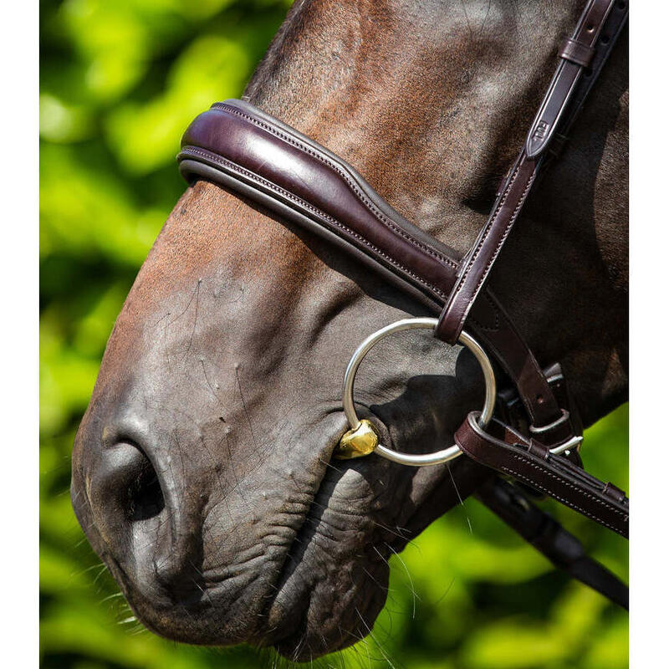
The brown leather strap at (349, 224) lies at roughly 58 cm from the camera.
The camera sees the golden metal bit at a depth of 59 cm.
